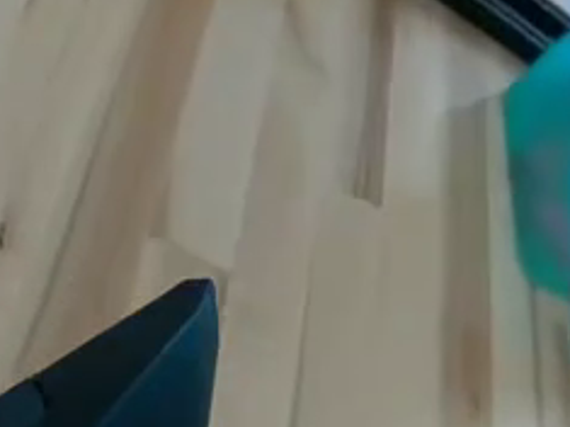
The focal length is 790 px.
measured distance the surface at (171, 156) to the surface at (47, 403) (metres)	0.318
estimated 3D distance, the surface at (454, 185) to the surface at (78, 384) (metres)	0.454
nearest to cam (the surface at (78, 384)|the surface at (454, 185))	surface at (78, 384)
